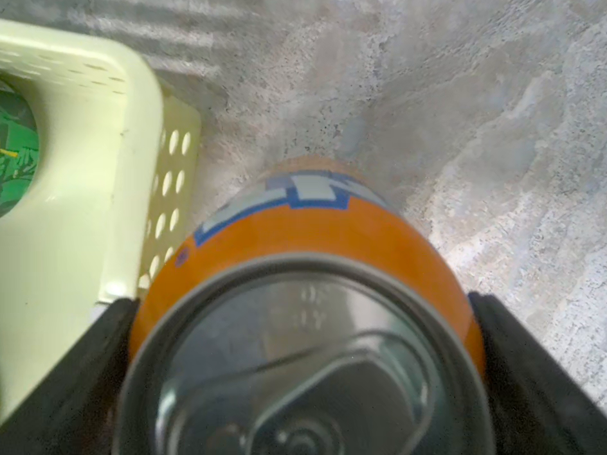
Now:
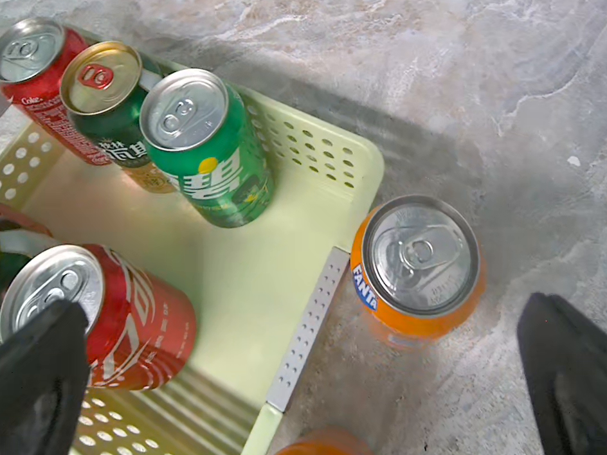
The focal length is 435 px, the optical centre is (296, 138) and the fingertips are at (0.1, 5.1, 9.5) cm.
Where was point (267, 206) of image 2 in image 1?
[35, 171]
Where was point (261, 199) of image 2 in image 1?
[6, 174]
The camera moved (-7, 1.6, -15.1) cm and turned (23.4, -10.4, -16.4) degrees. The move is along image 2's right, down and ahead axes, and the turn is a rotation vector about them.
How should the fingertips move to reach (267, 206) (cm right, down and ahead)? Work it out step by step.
In image 1: (35, 171)
Lens distortion: small
Corrected for the turn = (35, 171) rotated by (-23.4, 10.4, 16.4) degrees = (93, 284)
Parallax in x = 93 − 267 = -174 px
Pixels from centre = 93 − 296 = -203 px
Depth = (focal length × move right − pixels from centre × move ahead) ÷ parallax = (435 × (-7) − (-203) × (-15.1)) ÷ (-174) = (-3045 − 3065.3) ÷ (-174) = -6110.3 ÷ (-174) = 35.1 cm
Right of the camera ≈ -2.3 cm
Down from the camera ≈ 5.1 cm
Offset = (right, down, depth) − fingertips = (-2.3, 5.1, 35.1) − (0.1, 5.1, 9.5) = (-2.4, 0.0, 25.6) cm
Between the fingers? no
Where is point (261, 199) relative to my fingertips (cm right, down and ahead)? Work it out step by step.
In image 1: (6, 174)
Lens distortion: small
Corrected for the turn = (6, 174) rotated by (-23.4, 10.4, 16.4) degrees = (68, 278)
Parallax in x = 68 − 261 = -193 px
Pixels from centre = 68 − 296 = -228 px
Depth = (focal length × move right − pixels from centre × move ahead) ÷ parallax = (435 × (-7) − (-228) × (-15.1)) ÷ (-193) = (-3045 − 3442.8) ÷ (-193) = -6487.8 ÷ (-193) = 33.6 cm
Right of the camera ≈ -2.7 cm
Down from the camera ≈ 4.4 cm
Offset = (right, down, depth) − fingertips = (-2.7, 4.4, 33.6) − (0.1, 5.1, 9.5) = (-2.8, -0.7, 24.1) cm
Between the fingers? no
